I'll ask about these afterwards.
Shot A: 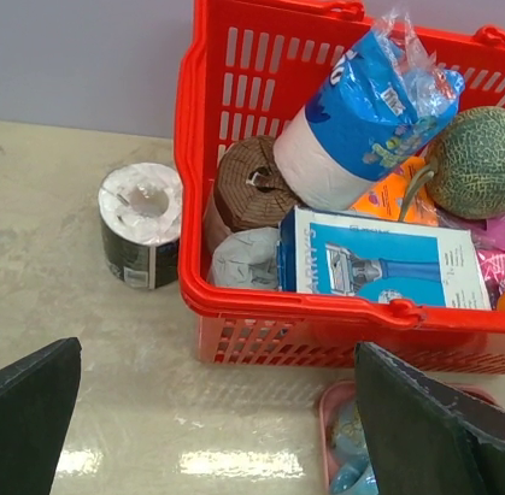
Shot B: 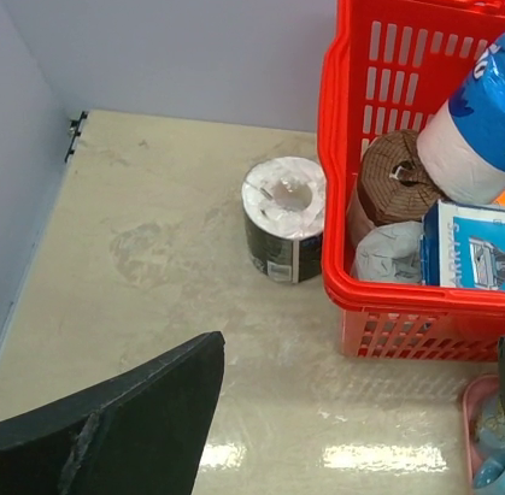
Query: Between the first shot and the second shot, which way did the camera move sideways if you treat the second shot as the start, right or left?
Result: Right
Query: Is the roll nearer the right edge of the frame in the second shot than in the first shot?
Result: Yes
